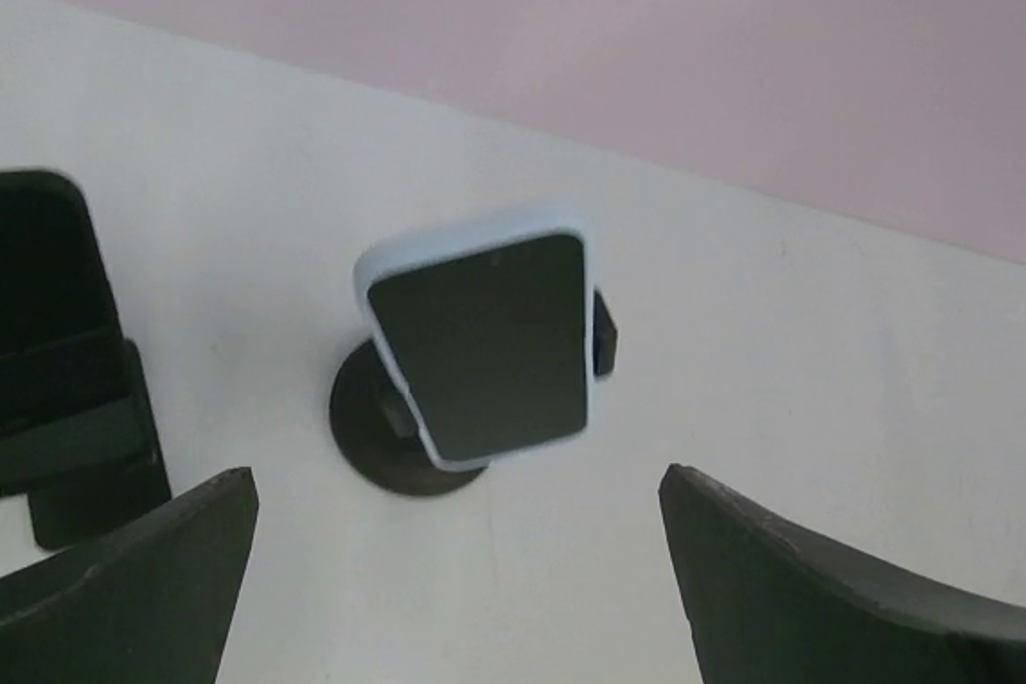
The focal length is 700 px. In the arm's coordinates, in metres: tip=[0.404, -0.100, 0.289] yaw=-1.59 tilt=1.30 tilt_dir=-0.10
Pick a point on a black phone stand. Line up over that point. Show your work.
Black phone stand: at (399, 456)
Going straight down, the gripper lands at: (337, 605)
Gap right in the image ≈ 0.031 m
Gap up in the image ≈ 0.085 m
Image right, in the arm's axes = (cos(yaw), sin(yaw)) = (cos(-1.59), sin(-1.59)) = (-0.019, -1.000)
Image up, in the arm's axes = (-sin(yaw), cos(yaw)) = (1.000, -0.019)
Move = gap right × image right + gap up × image up = 0.031 × (-0.019, -1.000) + 0.085 × (1.000, -0.019) = (0.084, -0.033) m
New position = tip + move = (0.404, -0.100) + (0.084, -0.033) = (0.488, -0.133) m
Length of the move = √(0.084² + (-0.033)²) = 0.090 m
Lined up to begin with (within 0.02 m)? 0.090 ≥ 0.02, so no
